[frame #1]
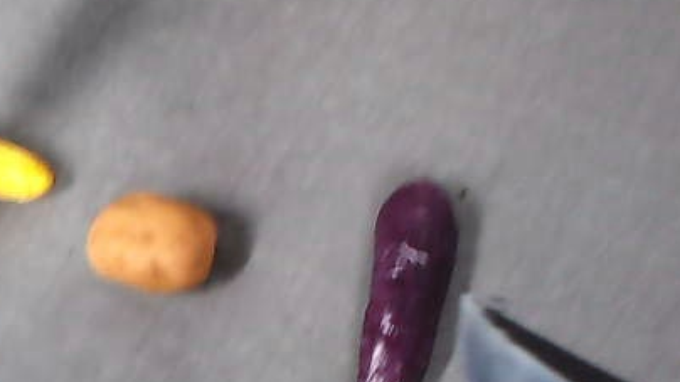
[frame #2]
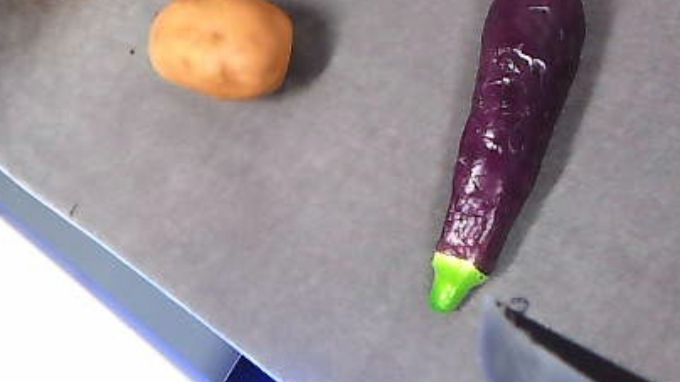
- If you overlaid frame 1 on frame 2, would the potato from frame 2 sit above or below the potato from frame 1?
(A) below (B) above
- B
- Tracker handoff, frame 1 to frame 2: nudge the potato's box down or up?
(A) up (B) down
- A
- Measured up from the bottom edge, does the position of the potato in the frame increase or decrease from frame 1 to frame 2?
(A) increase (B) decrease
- A
